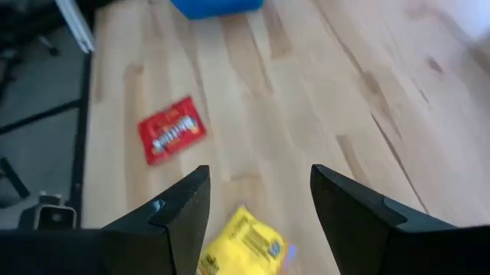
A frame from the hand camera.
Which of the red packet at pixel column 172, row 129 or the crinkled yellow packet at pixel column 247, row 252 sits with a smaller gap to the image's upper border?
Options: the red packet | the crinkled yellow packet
the red packet
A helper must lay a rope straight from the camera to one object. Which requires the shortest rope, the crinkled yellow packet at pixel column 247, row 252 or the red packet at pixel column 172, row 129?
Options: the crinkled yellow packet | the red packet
the crinkled yellow packet
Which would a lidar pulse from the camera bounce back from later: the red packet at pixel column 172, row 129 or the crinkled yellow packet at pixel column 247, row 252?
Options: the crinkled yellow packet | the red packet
the red packet
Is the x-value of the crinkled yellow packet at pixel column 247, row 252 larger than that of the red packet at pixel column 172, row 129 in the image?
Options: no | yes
yes
